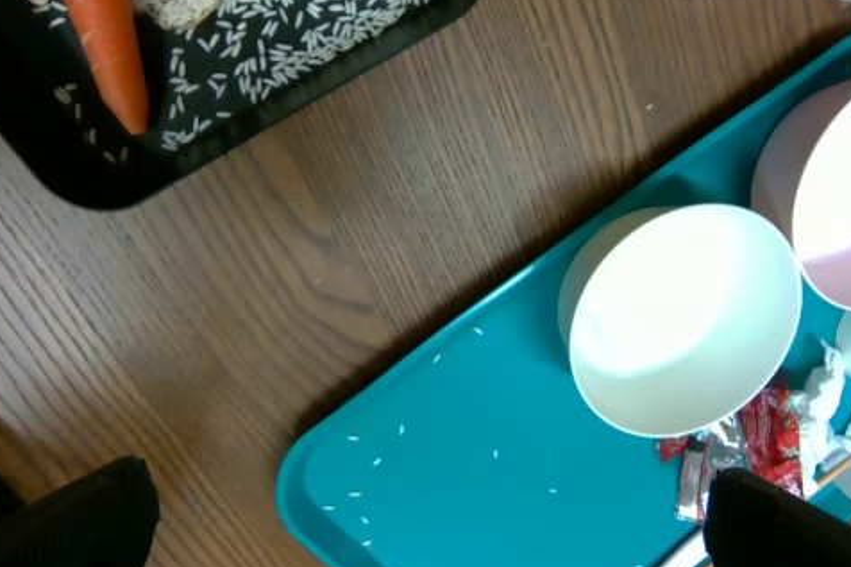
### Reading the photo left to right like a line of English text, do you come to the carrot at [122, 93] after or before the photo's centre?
Before

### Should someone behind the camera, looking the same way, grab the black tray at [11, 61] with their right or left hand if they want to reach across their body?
Right

